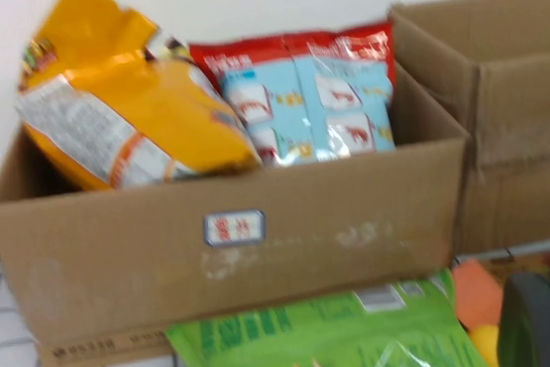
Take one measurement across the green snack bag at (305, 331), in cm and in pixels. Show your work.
True size ~ 19.6 cm
Edge pixels: (167, 331), (463, 331)
Apparent size = 463 - 167 = 296 px
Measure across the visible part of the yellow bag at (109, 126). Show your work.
True size ~ 11.3 cm
Edge pixels: (62, 173), (178, 60)
Apparent size = sqrt((178 - 62)**2 + (173 - 60)**2) = 162 px
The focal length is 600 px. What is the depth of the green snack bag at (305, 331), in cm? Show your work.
Depth = focal length * true size / apparent size = 600 * 19.6 / 296 = 39.7 cm
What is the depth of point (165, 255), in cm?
38.2
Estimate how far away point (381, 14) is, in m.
0.596
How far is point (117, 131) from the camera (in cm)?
37.5
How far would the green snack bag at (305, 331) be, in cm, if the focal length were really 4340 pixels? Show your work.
Depth = focal length * true size / apparent size = 4340 * 19.6 / 296 = 287.4 cm
